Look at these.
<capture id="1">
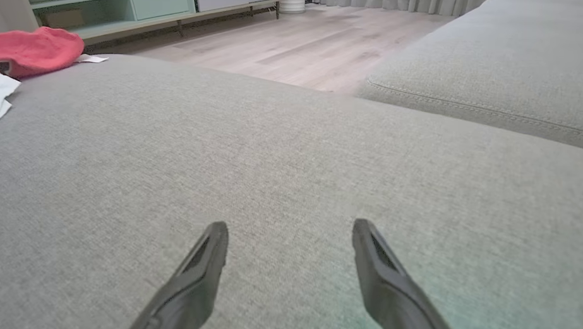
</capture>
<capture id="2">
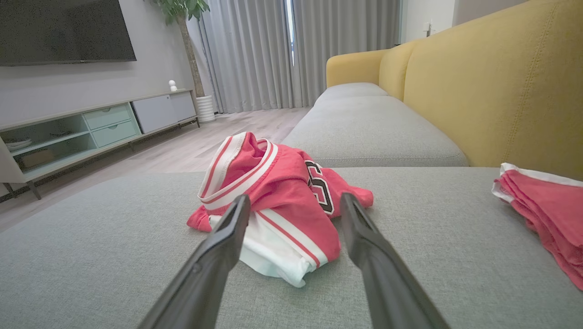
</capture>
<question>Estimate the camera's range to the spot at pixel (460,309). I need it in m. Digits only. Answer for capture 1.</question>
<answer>0.104</answer>
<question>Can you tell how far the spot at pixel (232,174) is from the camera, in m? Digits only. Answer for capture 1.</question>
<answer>0.176</answer>
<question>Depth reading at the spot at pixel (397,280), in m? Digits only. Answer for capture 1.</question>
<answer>0.075</answer>
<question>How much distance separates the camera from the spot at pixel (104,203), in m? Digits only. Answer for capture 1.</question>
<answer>0.157</answer>
